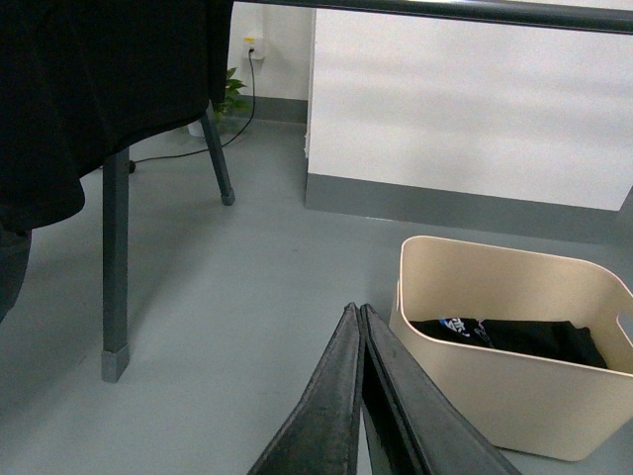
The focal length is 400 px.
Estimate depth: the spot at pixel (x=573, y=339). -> 26.9 inches
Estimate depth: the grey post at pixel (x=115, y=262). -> 25.2 inches
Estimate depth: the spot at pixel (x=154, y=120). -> 19.4 inches
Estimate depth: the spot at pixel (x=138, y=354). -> 28.8 inches
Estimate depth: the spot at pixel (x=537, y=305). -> 29.4 inches
